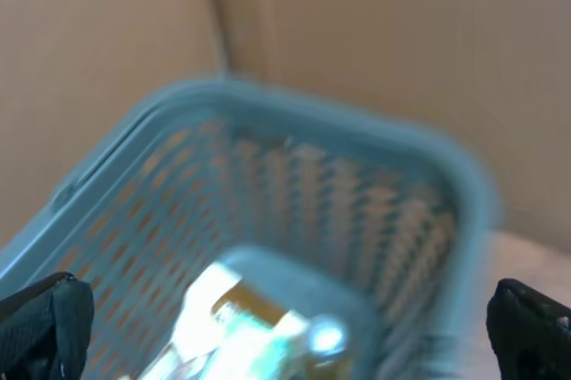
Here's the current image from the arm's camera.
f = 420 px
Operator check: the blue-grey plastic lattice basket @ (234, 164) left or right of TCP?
left
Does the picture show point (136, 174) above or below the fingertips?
above
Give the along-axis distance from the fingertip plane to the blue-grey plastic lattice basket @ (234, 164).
32.1 centimeters
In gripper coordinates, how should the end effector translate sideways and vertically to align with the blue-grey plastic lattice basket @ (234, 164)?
left: 5.4 centimeters, down: 13.9 centimeters
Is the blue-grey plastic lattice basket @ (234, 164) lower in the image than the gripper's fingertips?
no
